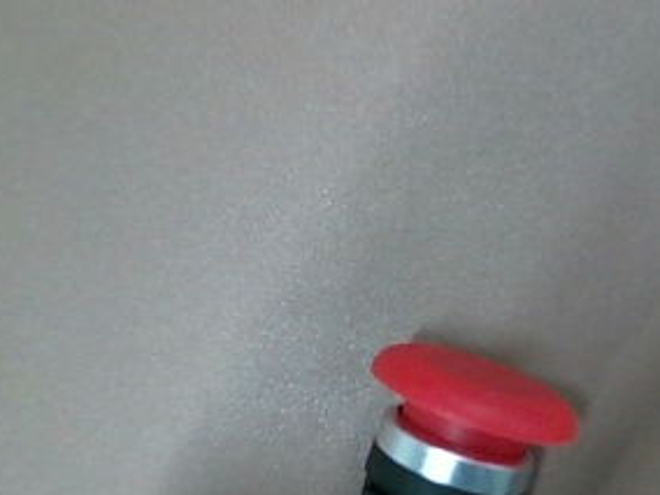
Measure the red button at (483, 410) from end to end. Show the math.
Physical size ~ 3.6 cm
Edges: (373, 369), (569, 442)
Size in pixels = sqrt((569 - 373)**2 + (442 - 369)**2) = 209 px
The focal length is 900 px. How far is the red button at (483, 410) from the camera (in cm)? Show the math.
Distance = focal length * physical size / size in pixels = 900 * 3.6 / 209 = 15.5 cm
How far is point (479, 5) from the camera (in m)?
0.185
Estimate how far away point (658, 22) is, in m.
0.182
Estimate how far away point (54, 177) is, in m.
0.190
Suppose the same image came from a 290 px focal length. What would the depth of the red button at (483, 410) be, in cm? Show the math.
Distance = focal length * physical size / size in pixels = 290 * 3.6 / 209 = 5.0 cm
